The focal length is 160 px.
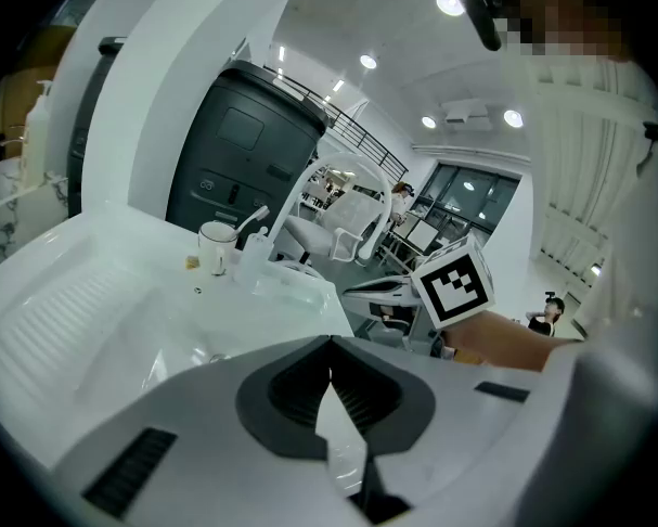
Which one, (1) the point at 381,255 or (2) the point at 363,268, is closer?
(2) the point at 363,268

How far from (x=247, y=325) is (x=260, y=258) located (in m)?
0.140

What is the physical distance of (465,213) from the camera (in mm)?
4145

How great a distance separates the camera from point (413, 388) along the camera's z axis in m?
0.051

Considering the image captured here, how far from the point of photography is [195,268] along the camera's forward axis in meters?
0.290

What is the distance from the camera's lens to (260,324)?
31.3 cm

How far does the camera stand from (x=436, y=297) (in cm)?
13.9

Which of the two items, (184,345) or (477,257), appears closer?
(477,257)

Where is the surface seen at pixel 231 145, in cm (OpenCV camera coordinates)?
(-36.6, -44.0, 47.4)

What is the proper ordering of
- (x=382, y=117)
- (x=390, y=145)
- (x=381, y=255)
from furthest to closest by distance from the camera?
(x=390, y=145) > (x=382, y=117) > (x=381, y=255)

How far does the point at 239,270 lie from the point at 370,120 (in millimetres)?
6553

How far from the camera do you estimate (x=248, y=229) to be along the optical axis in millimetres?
712

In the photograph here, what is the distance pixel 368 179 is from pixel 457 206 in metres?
3.250

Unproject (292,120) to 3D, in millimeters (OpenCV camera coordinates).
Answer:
(-147, -573, 518)

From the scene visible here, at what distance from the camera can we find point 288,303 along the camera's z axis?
0.379 meters

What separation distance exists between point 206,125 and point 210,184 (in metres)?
0.229

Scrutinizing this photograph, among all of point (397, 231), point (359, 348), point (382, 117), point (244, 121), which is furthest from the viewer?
point (382, 117)

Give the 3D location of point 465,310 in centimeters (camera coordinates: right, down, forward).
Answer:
(12.7, 4.5, 12.5)

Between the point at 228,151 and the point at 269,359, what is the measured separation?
71.3cm

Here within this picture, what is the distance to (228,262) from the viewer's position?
1.033 ft

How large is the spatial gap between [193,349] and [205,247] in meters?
0.185

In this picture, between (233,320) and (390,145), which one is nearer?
(233,320)

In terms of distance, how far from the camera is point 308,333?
342mm
